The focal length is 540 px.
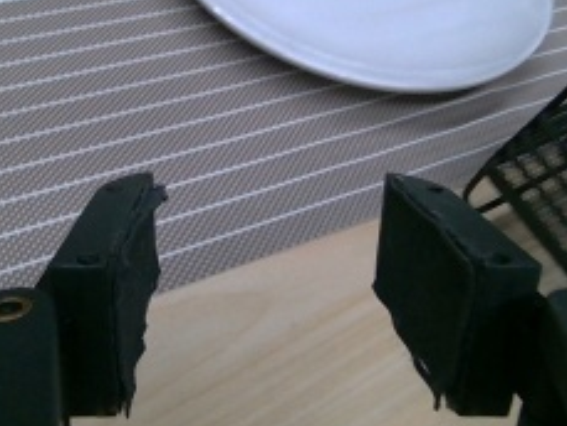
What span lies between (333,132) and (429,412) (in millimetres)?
111

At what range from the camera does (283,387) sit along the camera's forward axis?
0.17 meters

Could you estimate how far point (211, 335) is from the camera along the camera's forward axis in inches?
6.87

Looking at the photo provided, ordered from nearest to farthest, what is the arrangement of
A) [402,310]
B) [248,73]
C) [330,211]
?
[402,310] < [330,211] < [248,73]

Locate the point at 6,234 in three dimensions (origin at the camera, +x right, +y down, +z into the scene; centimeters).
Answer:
(-9.4, 0.7, 17.3)

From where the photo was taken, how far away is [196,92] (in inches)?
8.70

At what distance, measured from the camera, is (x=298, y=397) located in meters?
0.17

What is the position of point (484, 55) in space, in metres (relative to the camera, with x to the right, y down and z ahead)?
(0.091, -0.073, 0.256)

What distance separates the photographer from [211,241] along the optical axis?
0.624 ft

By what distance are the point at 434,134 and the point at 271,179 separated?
7.9 cm

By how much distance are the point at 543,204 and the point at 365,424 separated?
11.7 cm

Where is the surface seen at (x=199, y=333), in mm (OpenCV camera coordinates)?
(-28, 39, 174)

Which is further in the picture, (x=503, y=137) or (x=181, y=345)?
(x=503, y=137)

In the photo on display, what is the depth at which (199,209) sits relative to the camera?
0.20 meters

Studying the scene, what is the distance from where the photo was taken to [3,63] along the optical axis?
8.11 inches

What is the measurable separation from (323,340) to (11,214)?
0.12 m

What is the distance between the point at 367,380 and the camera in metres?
0.18

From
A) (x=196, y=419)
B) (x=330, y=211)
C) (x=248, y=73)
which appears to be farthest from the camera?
(x=248, y=73)

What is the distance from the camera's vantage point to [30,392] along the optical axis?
0.06 metres

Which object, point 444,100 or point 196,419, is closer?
point 196,419

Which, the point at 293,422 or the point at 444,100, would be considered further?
the point at 444,100

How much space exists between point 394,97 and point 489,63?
0.149ft

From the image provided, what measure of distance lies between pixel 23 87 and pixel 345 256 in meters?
0.14
